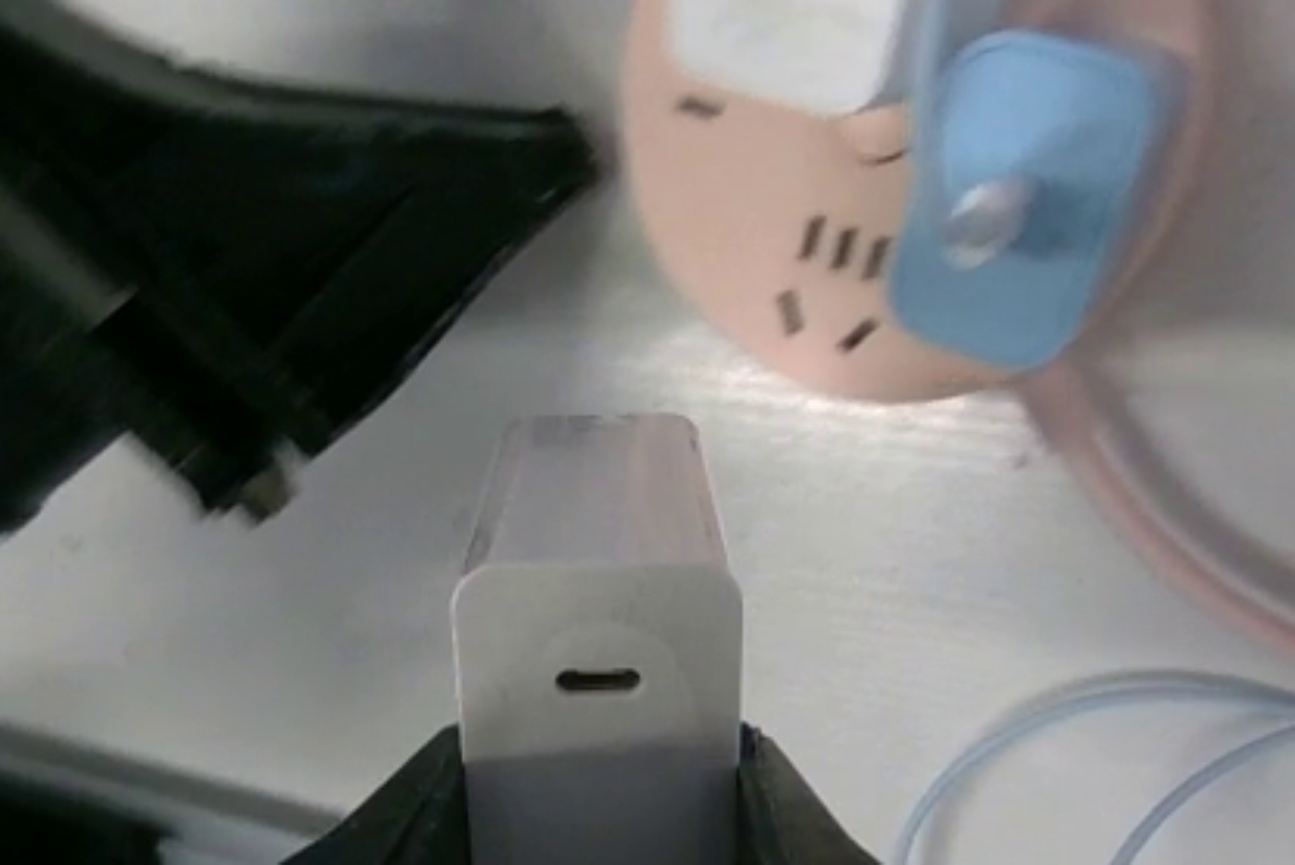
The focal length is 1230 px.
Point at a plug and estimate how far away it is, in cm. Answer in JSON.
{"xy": [1050, 160], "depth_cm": 16.0}
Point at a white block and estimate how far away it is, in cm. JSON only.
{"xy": [597, 601], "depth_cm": 11.7}
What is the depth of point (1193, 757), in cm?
25.9
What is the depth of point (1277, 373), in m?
0.222
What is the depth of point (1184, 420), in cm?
23.3
